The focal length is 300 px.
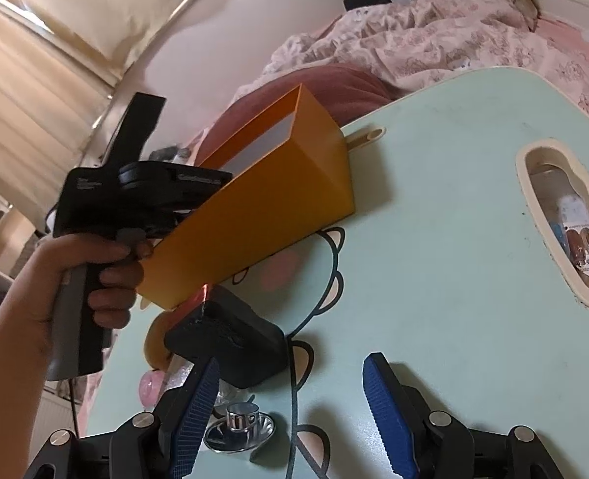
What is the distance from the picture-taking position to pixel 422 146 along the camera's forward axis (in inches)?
7.68

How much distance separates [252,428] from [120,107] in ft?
5.71

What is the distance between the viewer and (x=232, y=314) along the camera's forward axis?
136 millimetres

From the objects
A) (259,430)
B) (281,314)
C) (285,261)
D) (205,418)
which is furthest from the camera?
(285,261)

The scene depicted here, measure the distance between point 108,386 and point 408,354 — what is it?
0.40m

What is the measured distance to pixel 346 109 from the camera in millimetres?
298

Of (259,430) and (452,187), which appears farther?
(452,187)

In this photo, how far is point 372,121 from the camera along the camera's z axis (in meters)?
0.27

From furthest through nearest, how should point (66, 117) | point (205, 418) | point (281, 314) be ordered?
point (66, 117)
point (281, 314)
point (205, 418)

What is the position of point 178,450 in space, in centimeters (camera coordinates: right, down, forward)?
(-3.2, 5.6, 6.2)

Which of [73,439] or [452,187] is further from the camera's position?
[452,187]

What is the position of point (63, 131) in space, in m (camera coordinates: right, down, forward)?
(-1.327, -0.691, 1.304)

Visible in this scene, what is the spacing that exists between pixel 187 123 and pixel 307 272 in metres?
1.52

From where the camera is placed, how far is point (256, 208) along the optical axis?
198 mm

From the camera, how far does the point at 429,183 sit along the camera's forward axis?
0.558ft

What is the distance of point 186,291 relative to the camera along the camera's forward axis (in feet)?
0.92

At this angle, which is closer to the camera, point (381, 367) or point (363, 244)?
point (381, 367)

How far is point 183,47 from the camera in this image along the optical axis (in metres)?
1.12

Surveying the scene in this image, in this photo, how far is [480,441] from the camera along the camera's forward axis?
59mm

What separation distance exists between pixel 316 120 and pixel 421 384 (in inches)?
7.70

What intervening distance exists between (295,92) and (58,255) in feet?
0.73

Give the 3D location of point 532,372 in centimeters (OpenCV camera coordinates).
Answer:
(8.6, 4.3, 7.5)

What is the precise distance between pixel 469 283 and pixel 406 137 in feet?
0.46
